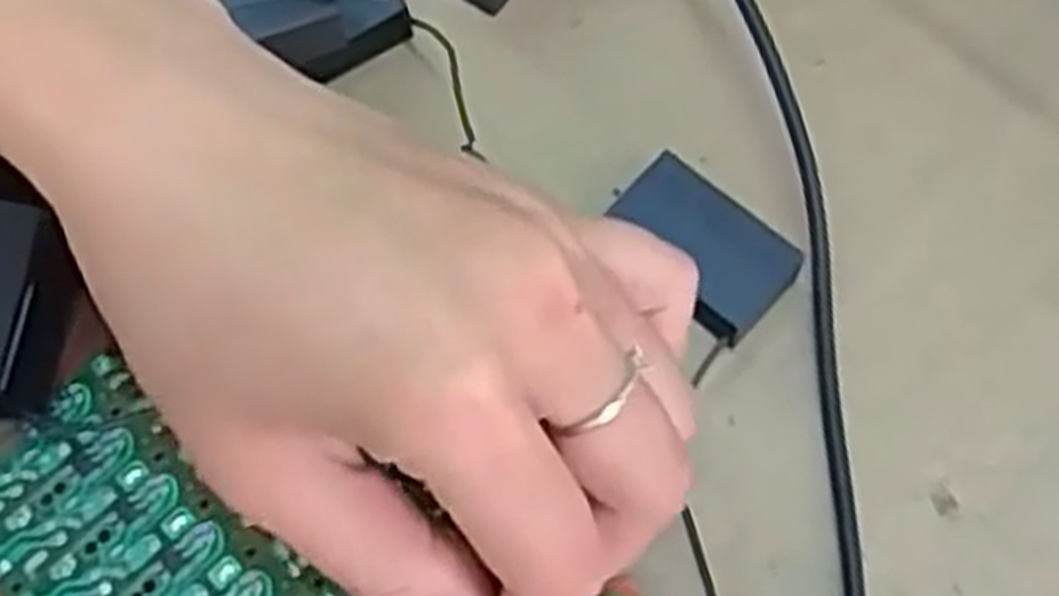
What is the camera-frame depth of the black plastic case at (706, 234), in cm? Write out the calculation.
Opposite edges: (632, 182), (772, 307)
Real size across the view: about 5.1 cm
Apparent size = sqrt((772 - 632)^2 + (307 - 182)^2) = 188 px
Focal length: about 1230 px
Depth = focal length * real size / apparent size = 1230 * 5.1 / 188 = 33.4 cm
